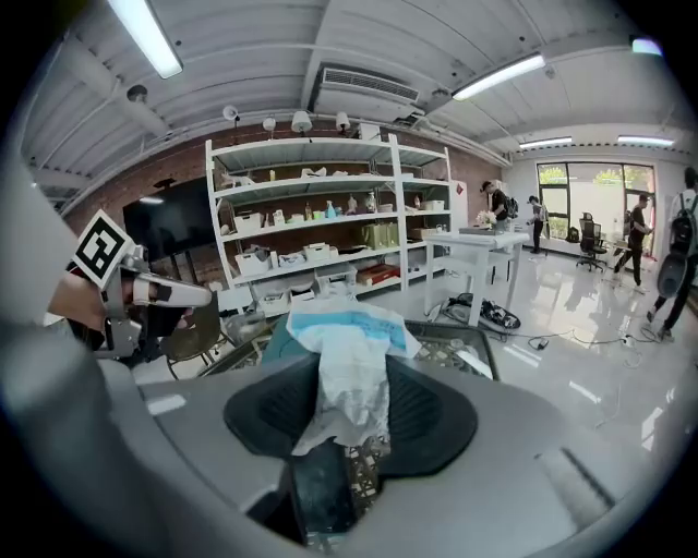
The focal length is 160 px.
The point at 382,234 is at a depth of 1.9 m.
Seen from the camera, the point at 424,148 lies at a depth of 2.4 m.
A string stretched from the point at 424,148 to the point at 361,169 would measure 1.5 m.
